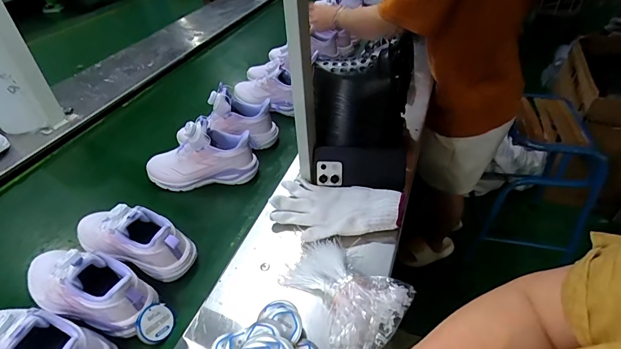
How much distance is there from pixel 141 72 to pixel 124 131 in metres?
0.322

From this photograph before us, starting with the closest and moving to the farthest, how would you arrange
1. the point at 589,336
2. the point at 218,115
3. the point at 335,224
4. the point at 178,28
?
the point at 589,336 < the point at 335,224 < the point at 218,115 < the point at 178,28

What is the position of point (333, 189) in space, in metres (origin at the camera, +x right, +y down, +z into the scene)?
(0.041, 0.027, 0.637)

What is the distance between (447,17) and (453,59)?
141mm

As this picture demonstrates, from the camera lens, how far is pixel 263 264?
0.540m

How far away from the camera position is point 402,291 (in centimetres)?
46.0

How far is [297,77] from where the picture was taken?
1.758 ft

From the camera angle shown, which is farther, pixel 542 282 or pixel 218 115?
pixel 218 115

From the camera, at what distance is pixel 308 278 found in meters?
0.497

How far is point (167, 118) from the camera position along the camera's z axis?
0.899 metres

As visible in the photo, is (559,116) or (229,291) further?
(559,116)

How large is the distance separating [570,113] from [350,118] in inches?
40.65

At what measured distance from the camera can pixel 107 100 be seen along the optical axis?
989 millimetres

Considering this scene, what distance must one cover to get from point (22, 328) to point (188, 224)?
0.309 m

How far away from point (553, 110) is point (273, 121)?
3.269ft

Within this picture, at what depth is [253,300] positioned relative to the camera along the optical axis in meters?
0.498

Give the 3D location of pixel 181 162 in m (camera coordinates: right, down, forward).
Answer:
(-0.253, -0.023, 0.695)

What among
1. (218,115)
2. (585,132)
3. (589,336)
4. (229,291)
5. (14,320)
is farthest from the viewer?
(585,132)

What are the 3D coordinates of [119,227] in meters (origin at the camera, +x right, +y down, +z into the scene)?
(-0.277, 0.076, 0.515)

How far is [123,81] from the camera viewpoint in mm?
1065

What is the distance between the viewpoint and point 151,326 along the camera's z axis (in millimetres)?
476

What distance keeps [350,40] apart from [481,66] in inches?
16.59

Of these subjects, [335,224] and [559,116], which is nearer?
[335,224]
